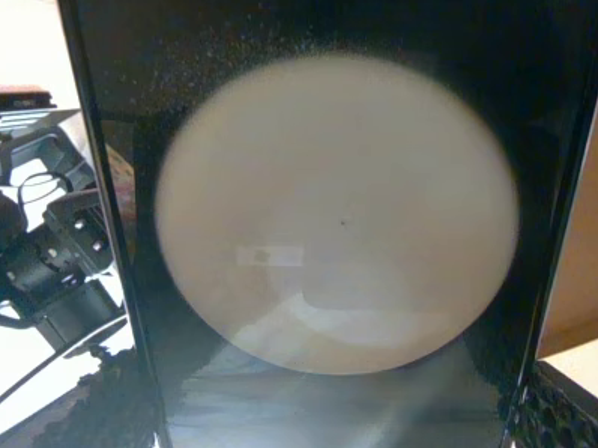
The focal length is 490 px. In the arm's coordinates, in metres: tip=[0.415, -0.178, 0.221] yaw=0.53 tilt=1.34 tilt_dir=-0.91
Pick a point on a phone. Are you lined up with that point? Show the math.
Phone: pixel (343, 226)
Spot straight below the gripper: (338, 384)
Error right in the image ≈ 0.017 m
Error up in the image ≈ 0.013 m
Image right, in the arm's axes = (cos(yaw), sin(yaw)) = (cos(0.53), sin(0.53)) = (0.863, 0.506)
Image up, in the arm's axes = (-sin(yaw), cos(yaw)) = (-0.506, 0.863)
Move = error right * image right + error up * image up = 0.017 * (0.863, 0.506) + 0.013 * (-0.506, 0.863) = (0.008, 0.020) m
Target = tip + move = (0.415, -0.178) + (0.008, 0.020) = (0.423, -0.158) m
Length of the move = sqrt(0.008^2 + 0.020^2) = 0.022 m
Lined up (within 0.02 m)? 0.022 >= 0.02, so no
